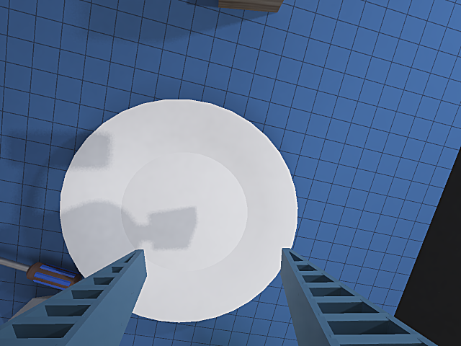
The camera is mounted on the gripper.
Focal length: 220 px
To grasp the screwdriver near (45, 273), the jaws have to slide left.
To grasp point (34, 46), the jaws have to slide left.
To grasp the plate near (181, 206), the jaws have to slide left.
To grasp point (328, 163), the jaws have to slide right.
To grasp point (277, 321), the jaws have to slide right.
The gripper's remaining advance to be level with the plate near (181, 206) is 4 in.
